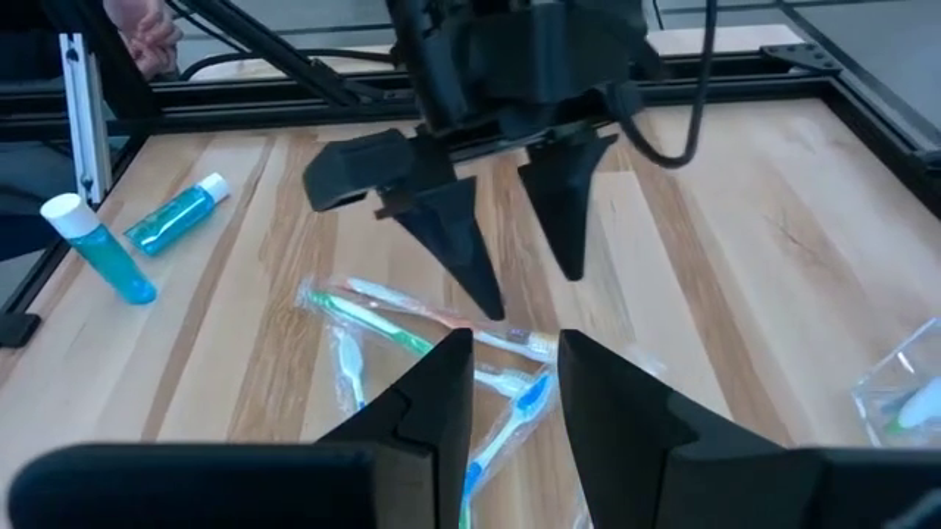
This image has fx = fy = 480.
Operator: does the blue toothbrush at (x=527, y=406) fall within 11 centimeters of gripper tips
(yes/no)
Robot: No
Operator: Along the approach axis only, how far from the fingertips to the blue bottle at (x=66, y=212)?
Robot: That'd be 19.5 centimeters.
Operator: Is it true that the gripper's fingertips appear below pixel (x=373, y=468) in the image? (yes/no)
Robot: No.
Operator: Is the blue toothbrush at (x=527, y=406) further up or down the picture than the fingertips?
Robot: The blue toothbrush at (x=527, y=406) is further down in the picture.
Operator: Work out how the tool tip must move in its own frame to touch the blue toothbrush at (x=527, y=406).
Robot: Move 2.4 centimeters to the right, 12.9 centimeters down and 14.8 centimeters forward.
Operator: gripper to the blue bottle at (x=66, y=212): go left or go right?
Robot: Pretty sure it's left.
